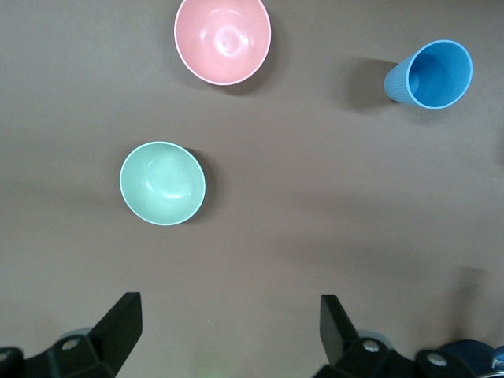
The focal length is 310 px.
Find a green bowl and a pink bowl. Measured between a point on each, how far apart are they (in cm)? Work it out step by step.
Green bowl: at (161, 177), depth ≈ 52.6 cm
Pink bowl: at (223, 35), depth ≈ 46.7 cm
Difference in the image plane ≈ 24.3 cm
Depth difference = 52.6 − 46.7 = 5.9 cm
Distance = √(difference in the image plane² + depth difference²) = √(24.3² + 5.9²) = 25.0 cm
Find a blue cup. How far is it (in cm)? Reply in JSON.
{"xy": [431, 79], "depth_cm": 44.9}
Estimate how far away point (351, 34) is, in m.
0.468
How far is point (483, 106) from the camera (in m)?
0.487
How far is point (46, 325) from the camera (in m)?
0.605
